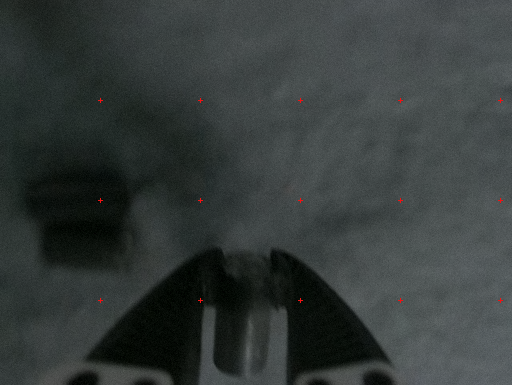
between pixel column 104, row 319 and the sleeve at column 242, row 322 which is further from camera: Between pixel column 104, row 319 and the sleeve at column 242, row 322, the one lying at greater depth is pixel column 104, row 319.
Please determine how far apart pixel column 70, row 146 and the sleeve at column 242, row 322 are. The Euclidean distance from pixel column 70, row 146 to the sleeve at column 242, row 322 measures 94 mm.
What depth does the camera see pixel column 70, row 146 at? Pixel column 70, row 146 appears at a camera distance of 140 mm.
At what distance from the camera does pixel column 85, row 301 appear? The camera's distance to pixel column 85, row 301 comes out to 158 mm.
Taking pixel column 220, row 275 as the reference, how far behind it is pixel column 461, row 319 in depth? The extra depth of pixel column 461, row 319 over pixel column 220, row 275 is 45 mm.
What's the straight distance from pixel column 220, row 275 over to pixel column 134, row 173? The vector from pixel column 220, row 275 to pixel column 134, row 173 has a length of 60 mm.
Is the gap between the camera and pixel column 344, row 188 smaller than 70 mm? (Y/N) N
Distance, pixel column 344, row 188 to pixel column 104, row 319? The straight-line distance between pixel column 344, row 188 and pixel column 104, row 319 is 118 mm.
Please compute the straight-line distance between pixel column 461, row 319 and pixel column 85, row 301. Measured point to point, pixel column 461, row 319 and pixel column 85, row 301 are 163 mm apart.
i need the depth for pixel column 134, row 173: The z-distance from the camera to pixel column 134, row 173 is 143 mm.
